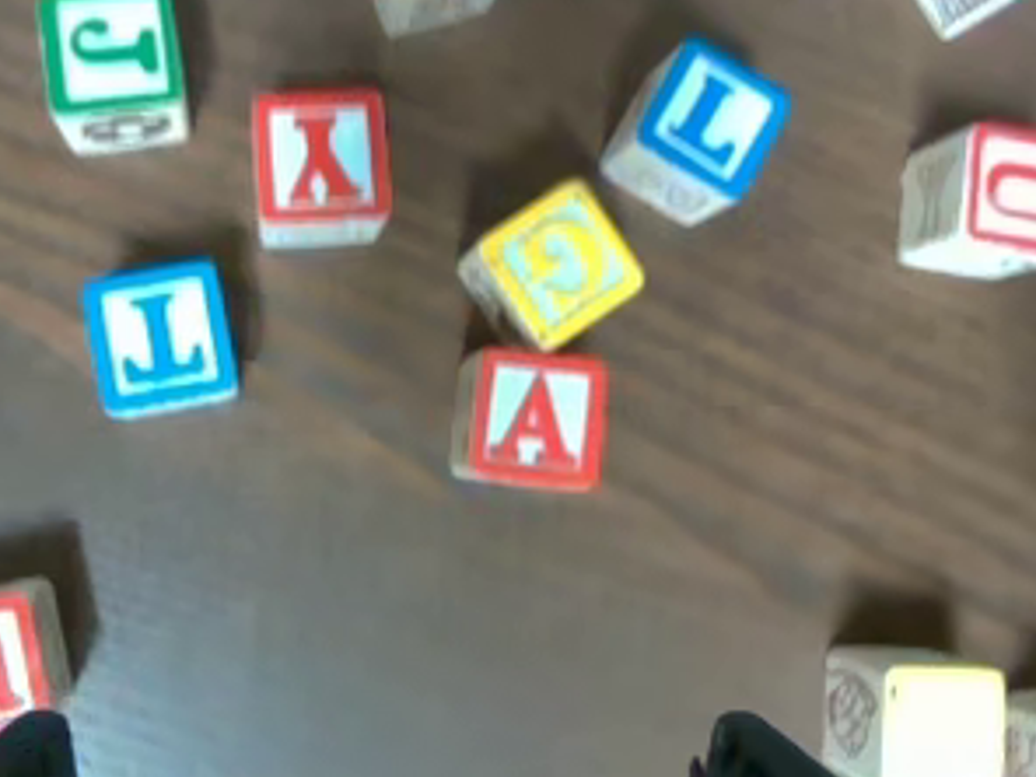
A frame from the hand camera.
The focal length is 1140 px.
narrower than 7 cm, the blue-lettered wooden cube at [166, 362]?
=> yes
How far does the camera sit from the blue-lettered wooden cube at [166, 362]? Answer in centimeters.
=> The depth is 25.3 cm.
